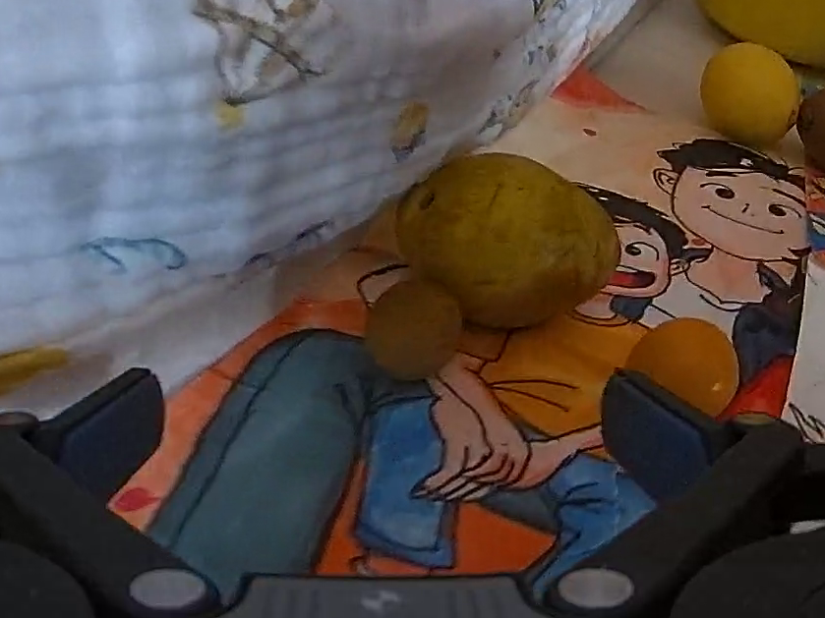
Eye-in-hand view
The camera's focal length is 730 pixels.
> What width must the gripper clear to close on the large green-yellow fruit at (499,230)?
6.0cm
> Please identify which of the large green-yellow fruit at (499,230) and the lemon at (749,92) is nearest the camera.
The large green-yellow fruit
